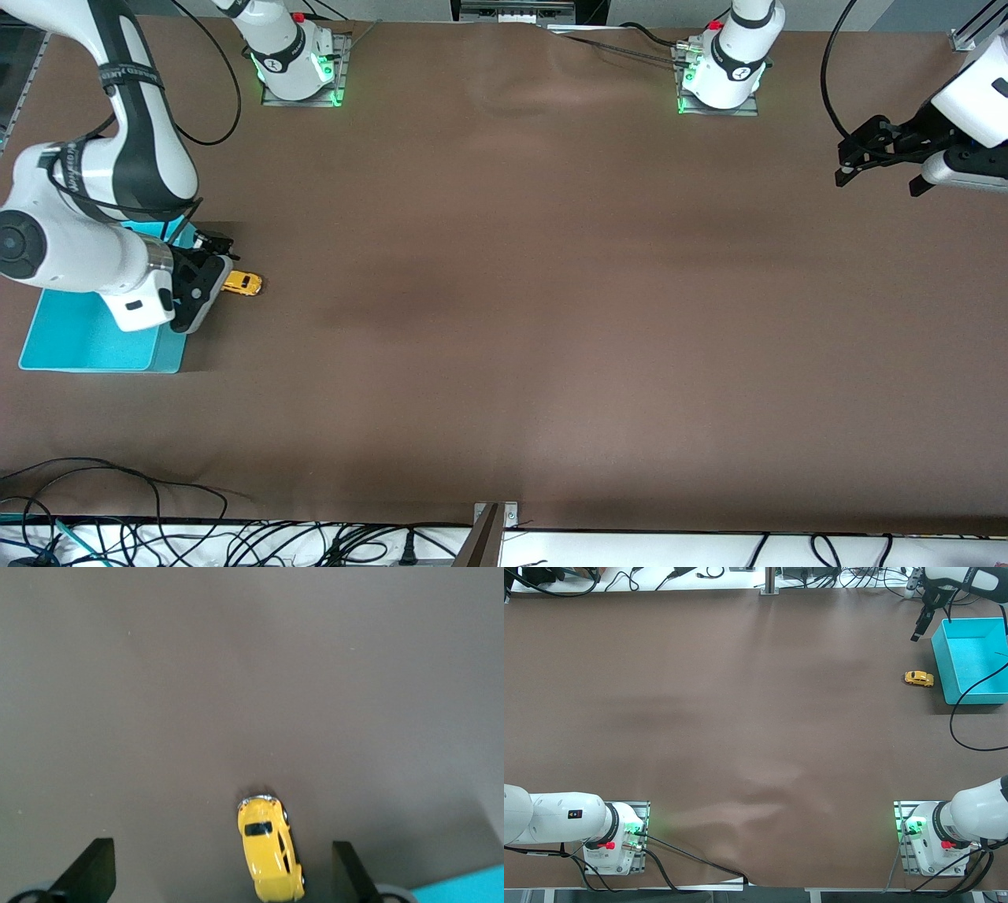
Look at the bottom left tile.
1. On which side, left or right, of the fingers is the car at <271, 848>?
Right
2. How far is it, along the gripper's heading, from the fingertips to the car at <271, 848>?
15.7 cm
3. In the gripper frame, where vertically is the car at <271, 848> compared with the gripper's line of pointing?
7.9 cm down
